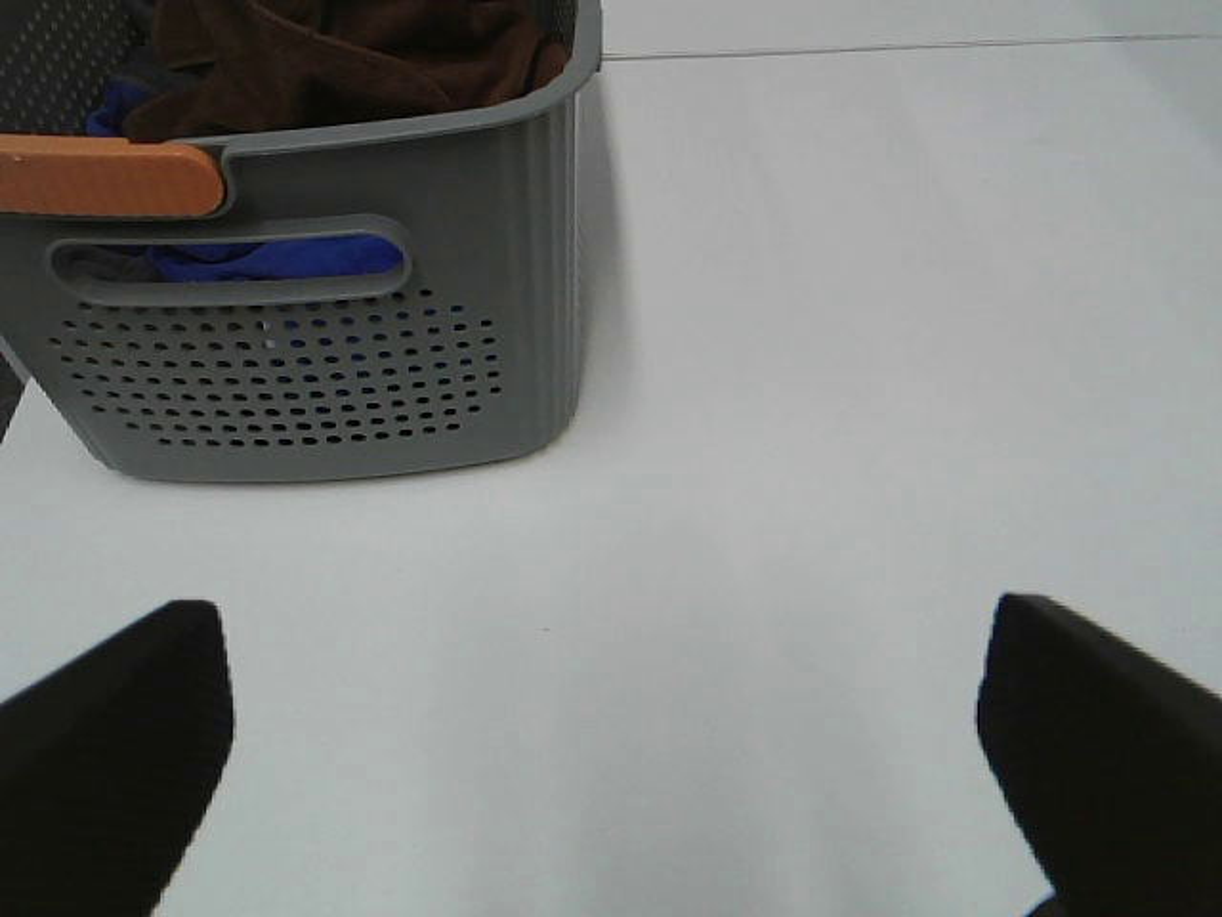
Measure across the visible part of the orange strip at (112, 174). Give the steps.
Physical size ~ 2.4 cm
Edge pixels: (111, 216), (113, 138)
Apparent size = sqrt((113 - 111)**2 + (216 - 138)**2) = 78 px
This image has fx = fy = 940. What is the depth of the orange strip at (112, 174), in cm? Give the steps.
Distance = focal length * physical size / apparent size = 940 * 2.4 / 78 = 28.9 cm
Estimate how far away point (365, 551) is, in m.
0.42
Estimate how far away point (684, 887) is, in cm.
32.8
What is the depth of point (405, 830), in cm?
34.1
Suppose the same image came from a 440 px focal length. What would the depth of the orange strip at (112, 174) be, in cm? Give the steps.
Distance = focal length * physical size / apparent size = 440 * 2.4 / 78 = 13.5 cm
